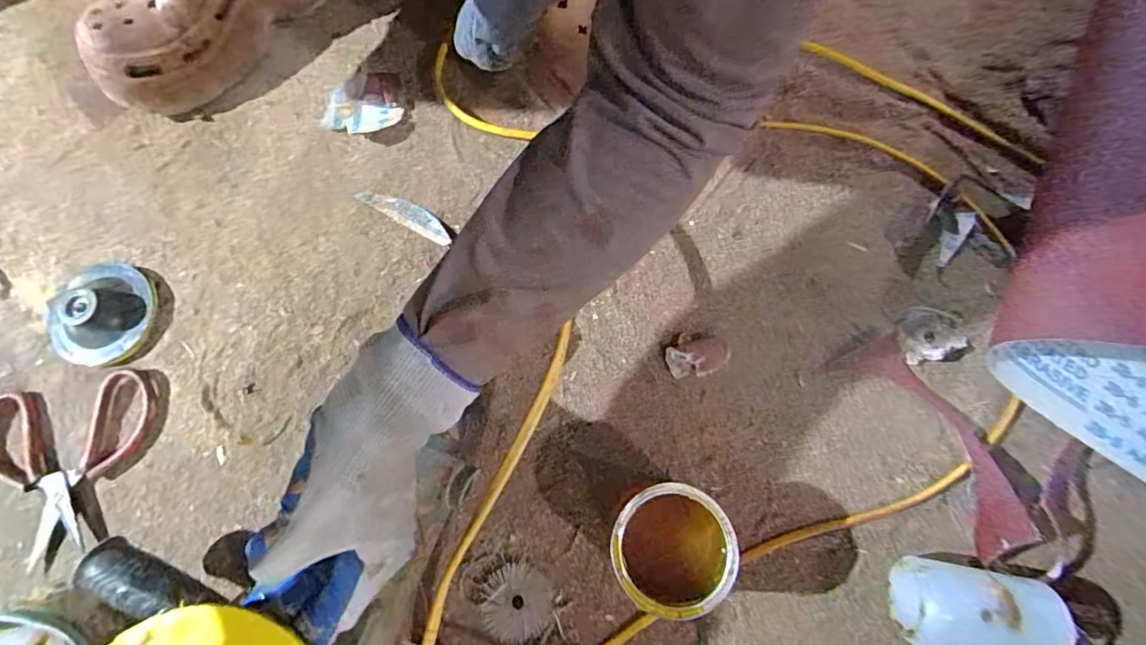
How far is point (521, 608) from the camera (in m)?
0.368
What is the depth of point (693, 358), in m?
0.404
